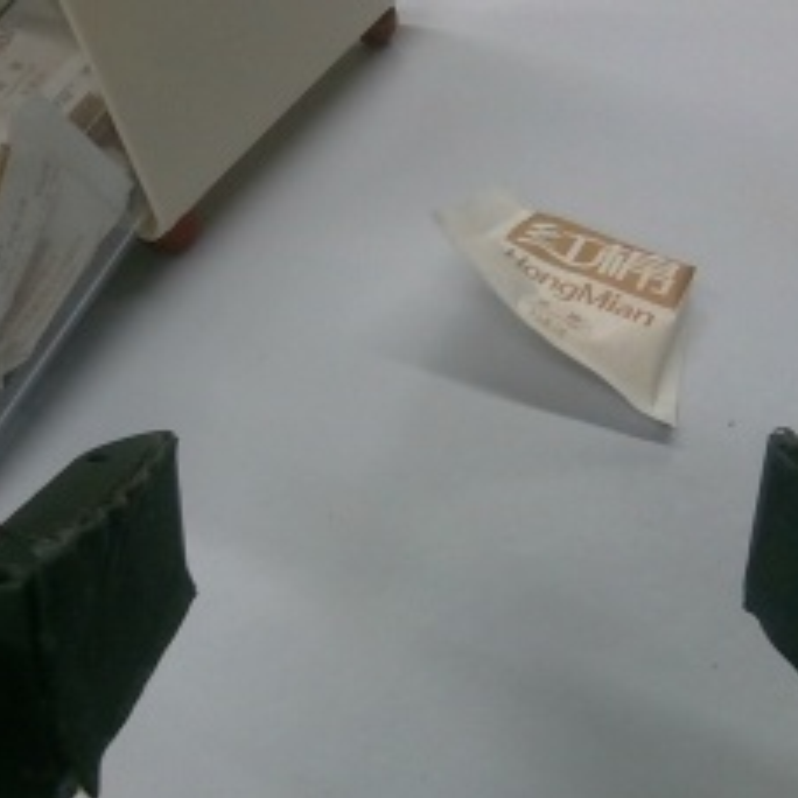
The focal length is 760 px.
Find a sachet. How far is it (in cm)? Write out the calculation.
Position in the image: (589, 295)
Opposite edges: (479, 194), (680, 351)
Apparent span = √((680 − 479)² + (351 − 194)²) = 255 px
Actual span ≈ 6.2 cm
Depth = focal length × actual span / apparent span = 760 × 6.2 / 255 = 18.5 cm
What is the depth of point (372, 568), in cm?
15.1
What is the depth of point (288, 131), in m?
0.248
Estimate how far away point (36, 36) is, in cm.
18.1
